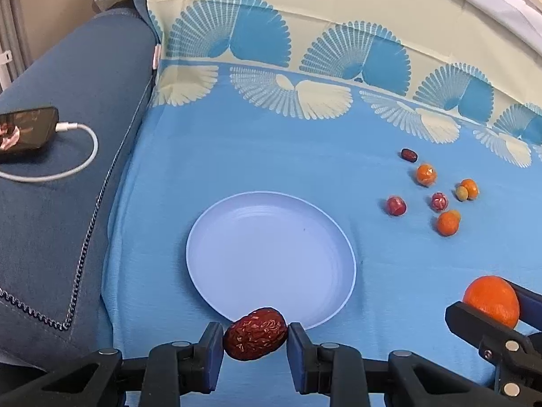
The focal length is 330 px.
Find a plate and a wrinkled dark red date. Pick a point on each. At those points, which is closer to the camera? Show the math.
Plate: pixel (260, 248), depth: about 41.1 cm
Wrinkled dark red date: pixel (255, 335), depth: about 13.9 cm
Depths: 13.9 < 41.1
Answer: wrinkled dark red date
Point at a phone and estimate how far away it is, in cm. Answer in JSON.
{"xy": [12, 136], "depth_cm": 24.5}
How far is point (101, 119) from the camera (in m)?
0.373
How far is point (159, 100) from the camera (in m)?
0.596
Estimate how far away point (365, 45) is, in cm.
61.9
